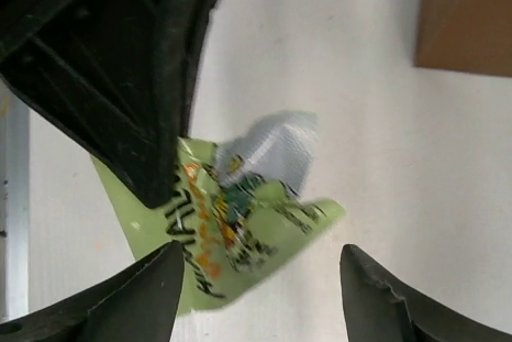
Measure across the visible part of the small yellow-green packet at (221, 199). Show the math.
Actual size ~ 6.5 cm
Endpoints: (204, 141), (249, 288)
Apparent size = sqrt((249 - 204)**2 + (288 - 141)**2) = 154 px
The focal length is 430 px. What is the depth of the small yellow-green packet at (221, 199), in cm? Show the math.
Depth = focal length * actual size / apparent size = 430 * 6.5 / 154 = 18.1 cm
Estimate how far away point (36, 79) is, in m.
0.152
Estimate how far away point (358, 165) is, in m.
0.329
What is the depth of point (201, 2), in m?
0.145
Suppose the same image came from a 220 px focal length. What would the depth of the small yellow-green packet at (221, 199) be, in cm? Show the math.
Depth = focal length * actual size / apparent size = 220 * 6.5 / 154 = 9.3 cm
